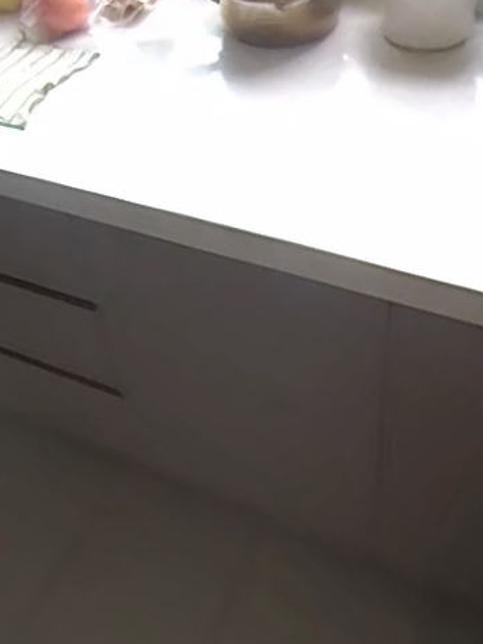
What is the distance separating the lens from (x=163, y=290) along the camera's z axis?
1.33 meters

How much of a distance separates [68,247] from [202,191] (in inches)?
10.11

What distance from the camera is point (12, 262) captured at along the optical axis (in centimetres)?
132.5

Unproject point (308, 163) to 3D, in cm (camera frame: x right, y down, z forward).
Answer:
(11.5, -27.4, 129.0)

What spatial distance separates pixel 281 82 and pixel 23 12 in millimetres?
459

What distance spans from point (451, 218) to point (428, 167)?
0.297 ft

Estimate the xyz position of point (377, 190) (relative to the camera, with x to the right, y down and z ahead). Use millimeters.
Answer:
(228, -224, 1279)

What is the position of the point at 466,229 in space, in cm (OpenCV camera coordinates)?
(35.7, -15.2, 123.8)

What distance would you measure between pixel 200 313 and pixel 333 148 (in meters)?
0.36

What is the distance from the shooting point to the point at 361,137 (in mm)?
1250

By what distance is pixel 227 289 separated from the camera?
128.6 cm

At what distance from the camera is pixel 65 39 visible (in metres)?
1.26

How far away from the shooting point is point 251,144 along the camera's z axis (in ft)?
4.23

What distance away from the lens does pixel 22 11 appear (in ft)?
4.01

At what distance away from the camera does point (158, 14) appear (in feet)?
4.22

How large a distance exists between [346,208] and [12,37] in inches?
25.61

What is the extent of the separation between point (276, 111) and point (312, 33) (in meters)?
0.15

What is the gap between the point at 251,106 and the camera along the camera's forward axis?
1272mm
